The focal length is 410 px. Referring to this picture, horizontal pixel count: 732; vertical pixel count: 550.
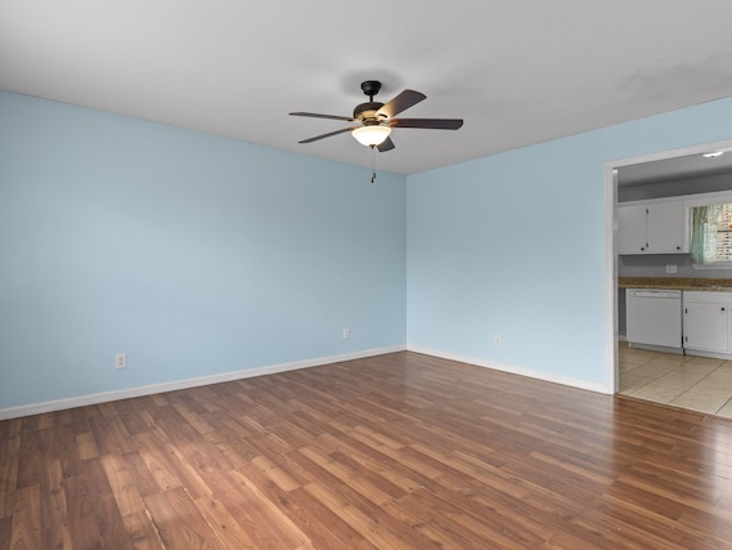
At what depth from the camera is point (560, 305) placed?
426 centimetres

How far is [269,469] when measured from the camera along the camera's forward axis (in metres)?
2.40

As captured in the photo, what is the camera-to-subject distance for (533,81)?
9.58ft

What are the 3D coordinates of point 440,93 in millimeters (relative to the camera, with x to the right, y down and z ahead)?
(562, -1371, 3083)

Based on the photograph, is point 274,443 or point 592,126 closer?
point 274,443

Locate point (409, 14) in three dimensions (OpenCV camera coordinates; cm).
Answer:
(23, -137, 214)

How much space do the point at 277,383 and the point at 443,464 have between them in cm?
222

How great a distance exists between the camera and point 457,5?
6.80 feet

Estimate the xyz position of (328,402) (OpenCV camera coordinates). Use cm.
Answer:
(-33, 113, 360)

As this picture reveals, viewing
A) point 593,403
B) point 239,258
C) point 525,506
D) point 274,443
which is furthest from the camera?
point 239,258

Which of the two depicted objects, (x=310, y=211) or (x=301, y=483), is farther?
(x=310, y=211)

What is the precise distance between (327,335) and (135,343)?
7.04ft

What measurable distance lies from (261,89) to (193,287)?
6.66ft

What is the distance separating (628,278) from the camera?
6599 millimetres

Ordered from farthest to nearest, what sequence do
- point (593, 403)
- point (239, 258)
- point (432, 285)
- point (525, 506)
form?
point (432, 285) > point (239, 258) > point (593, 403) > point (525, 506)

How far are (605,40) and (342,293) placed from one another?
367 centimetres

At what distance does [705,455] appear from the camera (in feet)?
8.55

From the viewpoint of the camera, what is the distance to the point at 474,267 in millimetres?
5069

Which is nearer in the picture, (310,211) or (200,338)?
(200,338)

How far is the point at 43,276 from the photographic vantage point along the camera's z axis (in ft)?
10.6

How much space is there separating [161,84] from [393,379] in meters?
3.41

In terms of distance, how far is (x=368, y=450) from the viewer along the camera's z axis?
8.72ft

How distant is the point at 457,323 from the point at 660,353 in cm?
297
